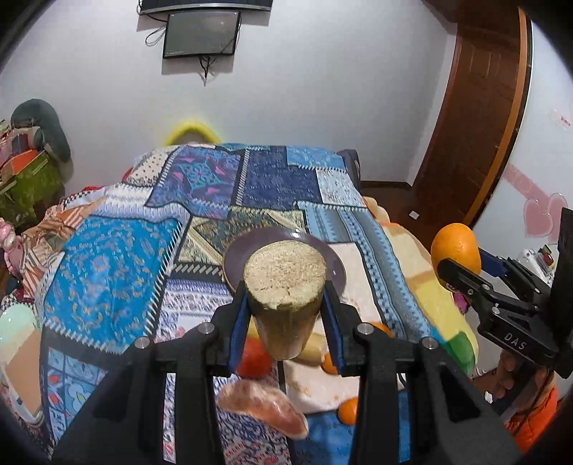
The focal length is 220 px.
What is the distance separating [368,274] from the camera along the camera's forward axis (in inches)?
14.74

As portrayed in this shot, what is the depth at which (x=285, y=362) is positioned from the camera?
0.236 m

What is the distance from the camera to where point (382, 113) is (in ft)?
4.831

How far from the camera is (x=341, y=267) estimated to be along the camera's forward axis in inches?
14.05

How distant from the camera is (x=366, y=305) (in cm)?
32.4

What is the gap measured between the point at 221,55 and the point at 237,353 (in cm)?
130.9

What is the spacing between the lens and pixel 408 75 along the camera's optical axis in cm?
127.5

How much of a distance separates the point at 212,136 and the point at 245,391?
4.300 ft

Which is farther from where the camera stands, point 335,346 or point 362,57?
point 362,57

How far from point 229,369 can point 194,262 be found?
0.295 metres

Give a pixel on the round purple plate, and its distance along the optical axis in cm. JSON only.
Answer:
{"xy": [234, 259], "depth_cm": 33.2}

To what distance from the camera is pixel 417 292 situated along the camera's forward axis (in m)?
0.354

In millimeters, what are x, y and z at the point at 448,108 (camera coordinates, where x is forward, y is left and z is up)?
(1399, -1496, 1139)

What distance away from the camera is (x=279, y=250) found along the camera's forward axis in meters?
0.109

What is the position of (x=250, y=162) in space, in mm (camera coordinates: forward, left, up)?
(603, 103, 194)

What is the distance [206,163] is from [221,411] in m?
0.547

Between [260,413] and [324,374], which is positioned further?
[324,374]

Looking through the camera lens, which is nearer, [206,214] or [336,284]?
[336,284]
